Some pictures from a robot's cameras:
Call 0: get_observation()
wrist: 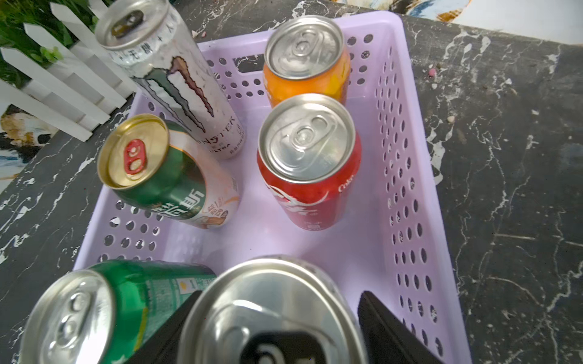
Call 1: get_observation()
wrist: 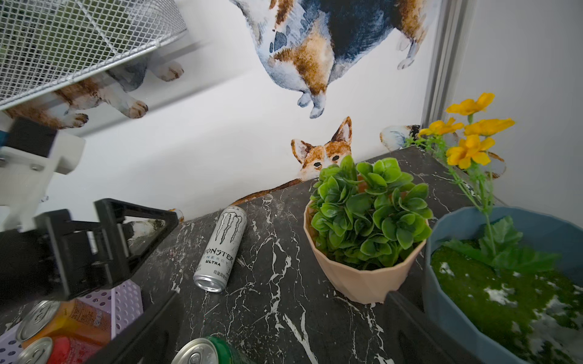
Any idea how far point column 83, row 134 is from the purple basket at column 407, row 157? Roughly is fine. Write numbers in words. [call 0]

four hundred forty-two millimetres

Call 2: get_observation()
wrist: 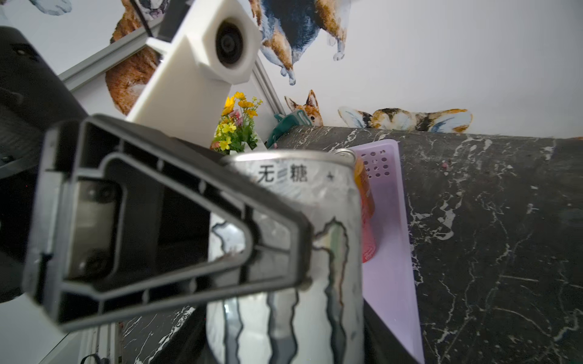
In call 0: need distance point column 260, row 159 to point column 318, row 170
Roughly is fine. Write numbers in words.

thirty-seven millimetres

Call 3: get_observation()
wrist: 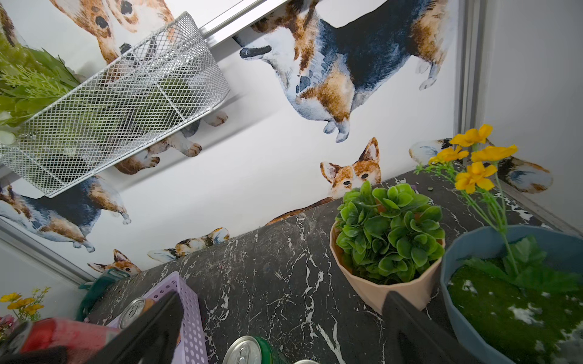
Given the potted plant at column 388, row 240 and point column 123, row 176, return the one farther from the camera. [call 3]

point column 123, row 176

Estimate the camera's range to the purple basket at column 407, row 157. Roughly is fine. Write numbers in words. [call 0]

one hundred fifty-one millimetres

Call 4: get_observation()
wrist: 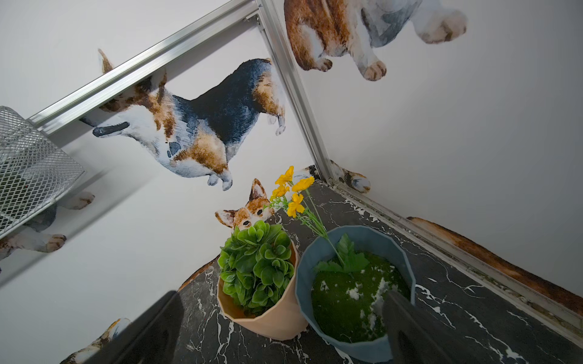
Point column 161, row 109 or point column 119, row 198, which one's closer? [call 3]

point column 161, row 109

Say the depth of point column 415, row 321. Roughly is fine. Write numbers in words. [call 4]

seventy-five millimetres

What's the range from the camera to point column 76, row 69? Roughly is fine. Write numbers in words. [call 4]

three hundred thirty-eight millimetres

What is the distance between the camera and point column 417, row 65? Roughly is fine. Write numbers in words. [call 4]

two hundred forty-three millimetres

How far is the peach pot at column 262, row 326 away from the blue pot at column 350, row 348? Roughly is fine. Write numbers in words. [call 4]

one hundred twenty-one millimetres

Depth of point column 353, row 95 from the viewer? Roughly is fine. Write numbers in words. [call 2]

five hundred thirty-seven millimetres

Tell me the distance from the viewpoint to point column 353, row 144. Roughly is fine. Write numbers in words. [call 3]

four hundred eighty-seven millimetres

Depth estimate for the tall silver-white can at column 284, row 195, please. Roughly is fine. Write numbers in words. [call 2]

fifty-nine millimetres

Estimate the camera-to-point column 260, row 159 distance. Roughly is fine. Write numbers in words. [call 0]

one hundred twenty-nine millimetres

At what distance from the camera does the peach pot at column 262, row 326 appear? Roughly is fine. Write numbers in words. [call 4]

two hundred sixty-nine millimetres

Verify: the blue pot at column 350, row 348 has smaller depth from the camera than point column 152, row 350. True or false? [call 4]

false

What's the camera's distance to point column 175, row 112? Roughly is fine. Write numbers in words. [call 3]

three hundred thirteen millimetres

